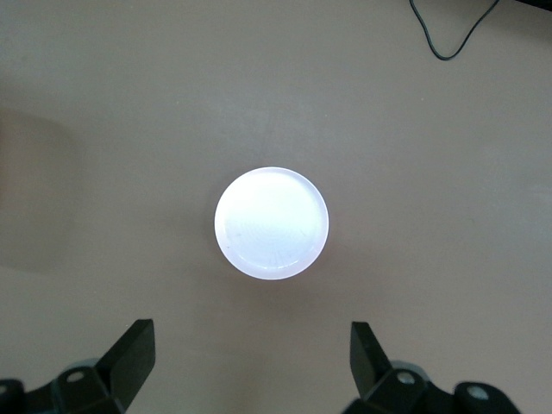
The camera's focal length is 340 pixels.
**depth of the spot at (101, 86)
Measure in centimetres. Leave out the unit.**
53.1

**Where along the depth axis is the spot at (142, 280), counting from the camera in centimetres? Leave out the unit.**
56.8

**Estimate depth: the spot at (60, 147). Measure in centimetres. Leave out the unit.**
54.1

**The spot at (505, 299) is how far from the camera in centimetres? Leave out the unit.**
58.1

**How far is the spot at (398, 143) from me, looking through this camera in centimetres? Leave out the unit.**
54.9

